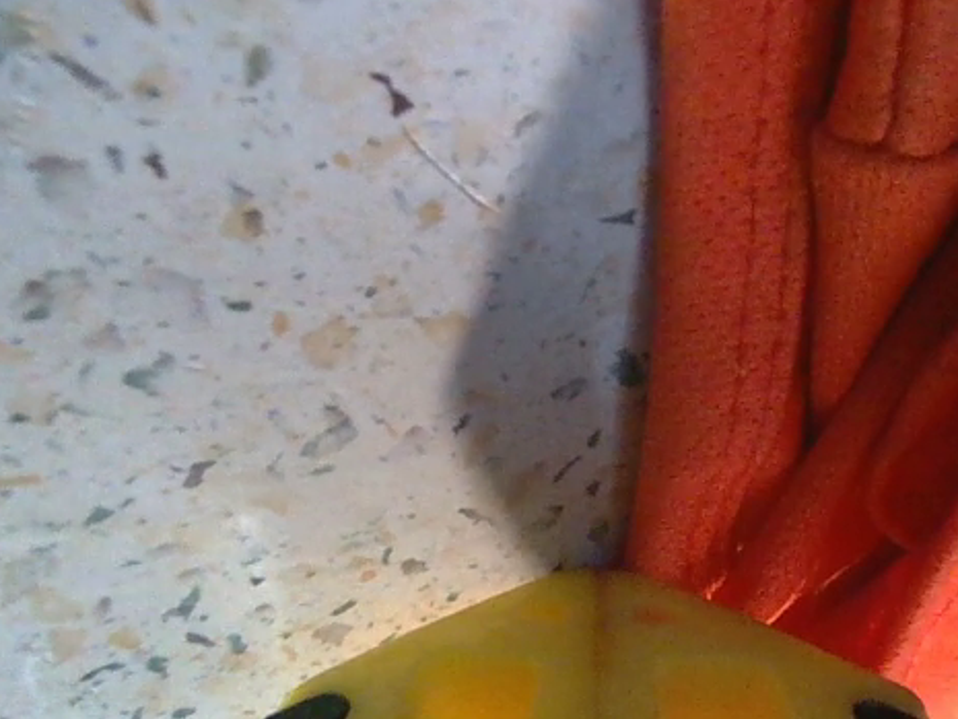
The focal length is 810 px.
[INFO] gap fingertips the orange cloth @ 946,443: 43 millimeters
